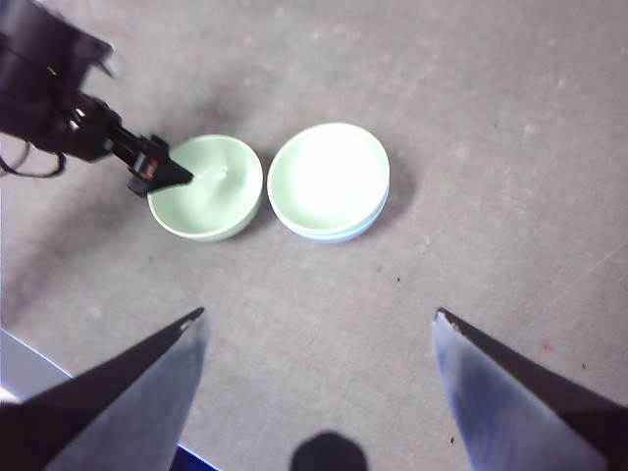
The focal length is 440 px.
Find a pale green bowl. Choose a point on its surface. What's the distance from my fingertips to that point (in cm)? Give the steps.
Where the fingertips would meet: at (321, 319), depth: about 13.4 cm
Pale green bowl: at (212, 208), depth: about 54.9 cm
Forward = object depth - fingertip depth = 54.9 - 13.4 = 41.5 cm
Right of the fingertips: about -13.6 cm
Down from the fingertips: about -5.8 cm
Straight-line distance = sqrt(forward^2 + right^2 + down^2) = sqrt(41.5^2 + (-13.6)^2 + (-5.8)^2) = 44.1 cm
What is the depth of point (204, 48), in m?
0.67
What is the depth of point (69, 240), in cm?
56.1
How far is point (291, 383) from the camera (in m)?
0.46
